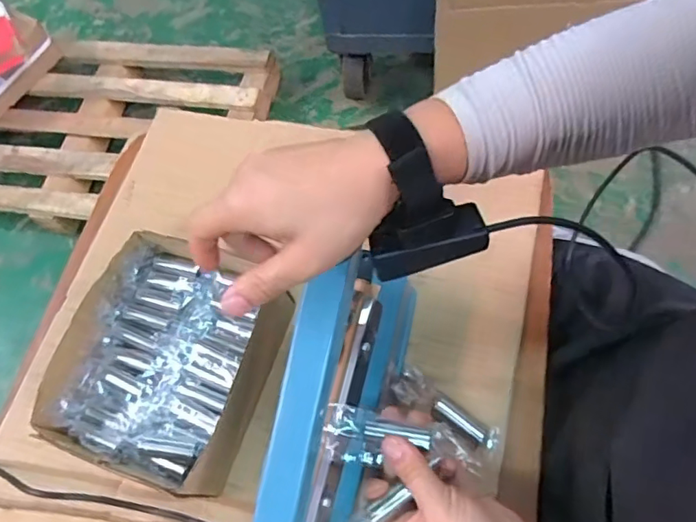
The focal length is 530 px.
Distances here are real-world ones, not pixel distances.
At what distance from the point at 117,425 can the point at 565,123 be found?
1.373ft

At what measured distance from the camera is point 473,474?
444 millimetres

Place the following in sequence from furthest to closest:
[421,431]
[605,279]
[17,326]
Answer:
[17,326] → [605,279] → [421,431]

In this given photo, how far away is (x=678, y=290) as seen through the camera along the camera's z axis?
489mm

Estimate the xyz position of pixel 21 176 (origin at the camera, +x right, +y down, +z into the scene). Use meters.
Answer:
(-0.808, -0.208, 1.310)

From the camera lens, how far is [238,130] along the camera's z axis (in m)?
0.626

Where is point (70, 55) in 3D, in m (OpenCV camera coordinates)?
(-0.740, -0.547, 1.410)

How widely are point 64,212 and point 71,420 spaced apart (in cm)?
87.6

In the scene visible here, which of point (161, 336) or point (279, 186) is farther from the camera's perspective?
point (161, 336)

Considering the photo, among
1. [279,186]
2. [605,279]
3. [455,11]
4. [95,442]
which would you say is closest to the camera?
[279,186]

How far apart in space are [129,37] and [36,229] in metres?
0.655

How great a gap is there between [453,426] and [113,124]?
115.7 cm

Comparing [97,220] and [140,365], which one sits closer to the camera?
[140,365]

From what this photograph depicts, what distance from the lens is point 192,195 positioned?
1.996 ft

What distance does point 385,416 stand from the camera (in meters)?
0.392

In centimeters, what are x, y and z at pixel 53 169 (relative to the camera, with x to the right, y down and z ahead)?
(-70.1, -21.6, 125.7)

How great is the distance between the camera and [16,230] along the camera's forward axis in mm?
1312

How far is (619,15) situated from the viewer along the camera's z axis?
30.0 centimetres

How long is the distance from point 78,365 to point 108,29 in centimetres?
141.3

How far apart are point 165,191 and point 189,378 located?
9.69 inches

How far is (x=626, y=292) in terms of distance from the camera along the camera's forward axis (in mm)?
494

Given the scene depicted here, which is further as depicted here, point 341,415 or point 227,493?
point 227,493

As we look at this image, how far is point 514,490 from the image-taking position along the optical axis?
445 millimetres
